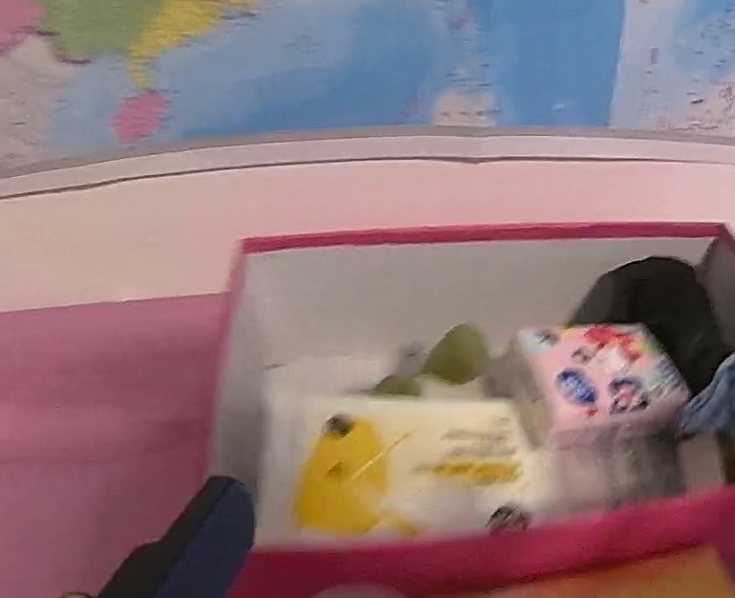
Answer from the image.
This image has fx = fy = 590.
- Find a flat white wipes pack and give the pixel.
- column 397, row 473
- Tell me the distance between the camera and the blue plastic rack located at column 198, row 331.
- I can't answer that: there isn't a blue plastic rack in the photo.
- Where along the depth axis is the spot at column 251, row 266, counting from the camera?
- It's about 314 mm away.
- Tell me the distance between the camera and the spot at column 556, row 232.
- Somewhere near 307 mm.
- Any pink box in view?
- yes
